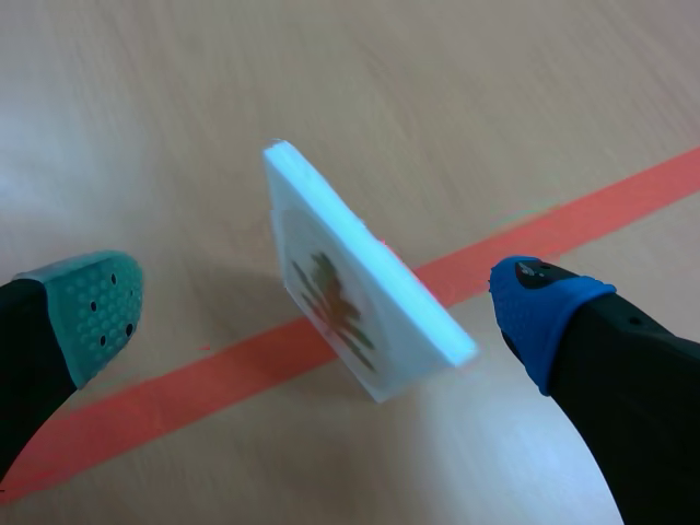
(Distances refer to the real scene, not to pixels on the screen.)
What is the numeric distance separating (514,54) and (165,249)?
0.709 feet

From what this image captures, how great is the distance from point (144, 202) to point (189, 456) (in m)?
0.111

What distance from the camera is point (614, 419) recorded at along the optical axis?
0.075m

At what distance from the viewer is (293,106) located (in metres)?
0.218

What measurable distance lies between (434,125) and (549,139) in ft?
0.204

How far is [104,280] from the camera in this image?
10.7 cm

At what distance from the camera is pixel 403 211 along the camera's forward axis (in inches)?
8.01

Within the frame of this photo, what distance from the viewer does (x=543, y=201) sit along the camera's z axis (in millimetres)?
212

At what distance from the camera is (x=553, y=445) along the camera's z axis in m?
0.175

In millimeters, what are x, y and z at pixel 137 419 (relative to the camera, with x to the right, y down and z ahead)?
(-85, 61, 163)

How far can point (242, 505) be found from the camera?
15.7cm

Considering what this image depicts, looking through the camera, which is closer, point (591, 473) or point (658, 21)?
point (591, 473)

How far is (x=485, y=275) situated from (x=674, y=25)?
218 millimetres

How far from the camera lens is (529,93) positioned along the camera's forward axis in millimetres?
235

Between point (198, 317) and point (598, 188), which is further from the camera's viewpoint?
point (598, 188)

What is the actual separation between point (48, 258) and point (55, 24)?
0.133 meters

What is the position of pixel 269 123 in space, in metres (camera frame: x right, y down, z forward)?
(-0.044, -0.069, 0.213)

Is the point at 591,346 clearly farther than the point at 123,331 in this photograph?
No

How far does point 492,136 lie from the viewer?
0.223 m

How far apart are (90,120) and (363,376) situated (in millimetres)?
178

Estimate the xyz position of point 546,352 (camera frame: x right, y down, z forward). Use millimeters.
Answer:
(41, 20, 93)

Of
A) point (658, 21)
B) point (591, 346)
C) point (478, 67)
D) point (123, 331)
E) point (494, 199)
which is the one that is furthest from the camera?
point (658, 21)

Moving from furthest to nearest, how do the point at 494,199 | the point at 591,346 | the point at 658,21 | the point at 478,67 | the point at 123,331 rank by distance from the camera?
the point at 658,21, the point at 478,67, the point at 494,199, the point at 123,331, the point at 591,346
